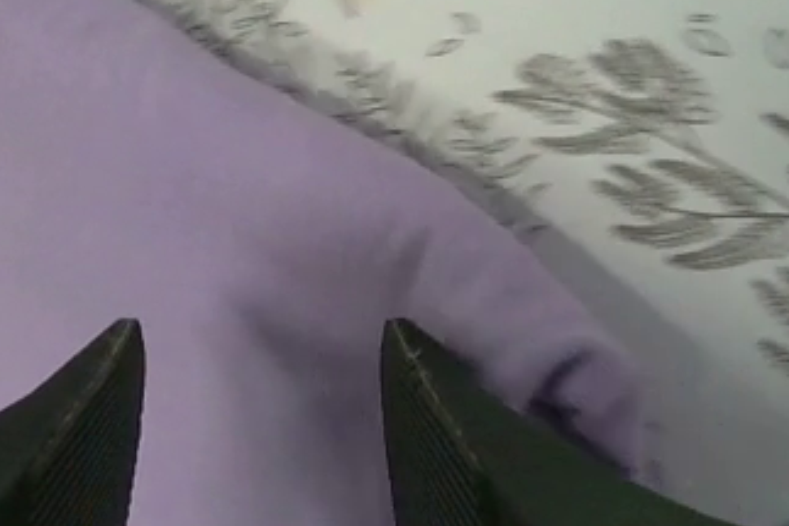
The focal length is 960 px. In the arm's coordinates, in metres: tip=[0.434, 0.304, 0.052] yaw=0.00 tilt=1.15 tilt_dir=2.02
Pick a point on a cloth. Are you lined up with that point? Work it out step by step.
Cloth: at (52, 160)
Spot straight below the gripper: (363, 335)
Error right in the picture ≈ -0.089 m
Error up in the picture ≈ 0.039 m
Picture right, in the arm's axes = (cos(yaw), sin(yaw)) = (cos(0.00), sin(0.00)) = (1.000, 0.000)
Picture up, in the arm's axes = (-sin(yaw), cos(yaw)) = (0.000, 1.000)
Move = error right * picture right + error up * picture up = -0.089 * (1.000, 0.000) + 0.039 * (0.000, 1.000) = (-0.089, 0.039) m
Target = tip + move = (0.434, 0.304) + (-0.089, 0.039) = (0.345, 0.343) m
Distance to move = sqrt((-0.089)^2 + 0.039^2) = 0.097 m
Lined up (within 0.02 m)? 0.097 >= 0.02, so no
